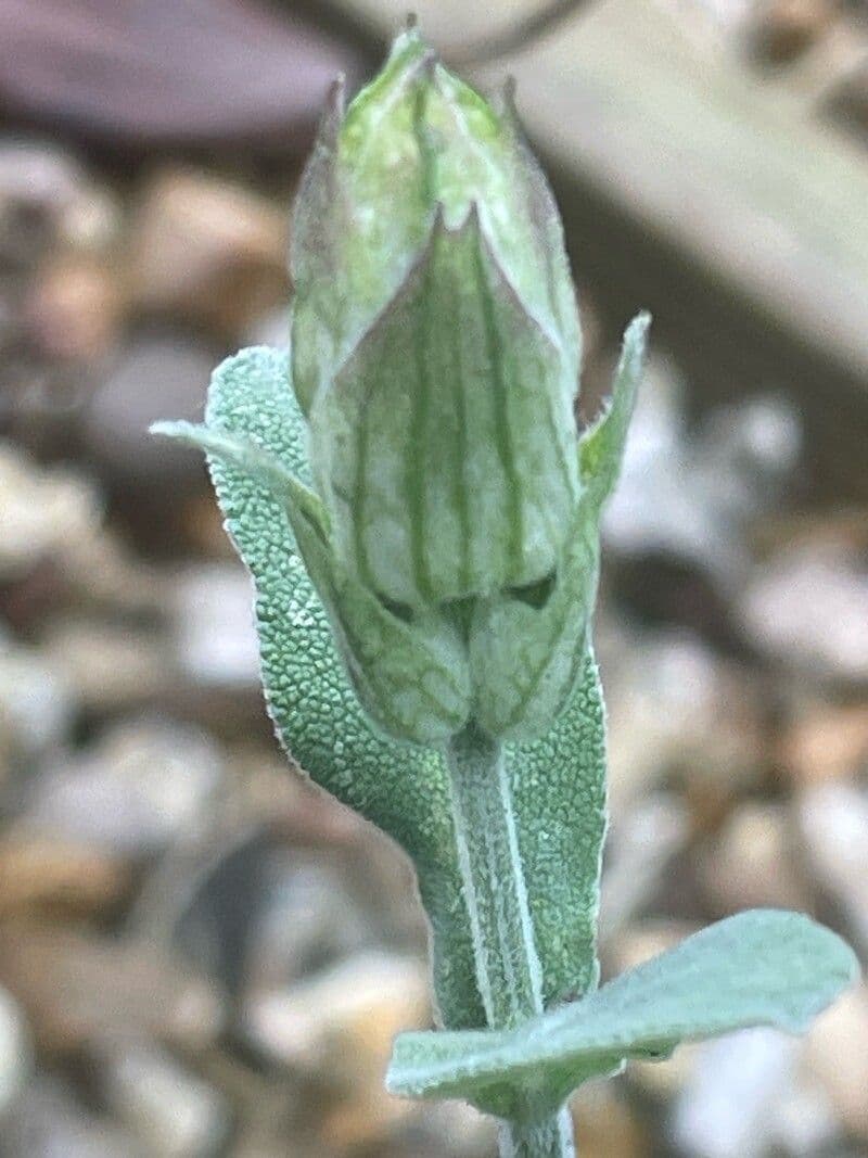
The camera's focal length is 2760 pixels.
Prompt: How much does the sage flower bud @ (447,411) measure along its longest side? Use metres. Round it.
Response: 0.02 metres end to end.

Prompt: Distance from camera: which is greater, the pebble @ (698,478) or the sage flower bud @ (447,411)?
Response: the pebble

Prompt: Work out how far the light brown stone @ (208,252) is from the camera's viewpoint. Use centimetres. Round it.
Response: I'd estimate 18 centimetres.

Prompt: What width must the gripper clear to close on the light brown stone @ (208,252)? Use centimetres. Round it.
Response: Around 1 centimetre, I'd say.

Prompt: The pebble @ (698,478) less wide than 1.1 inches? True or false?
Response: true

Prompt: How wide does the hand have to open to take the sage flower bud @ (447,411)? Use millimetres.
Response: I'd estimate 8 millimetres.

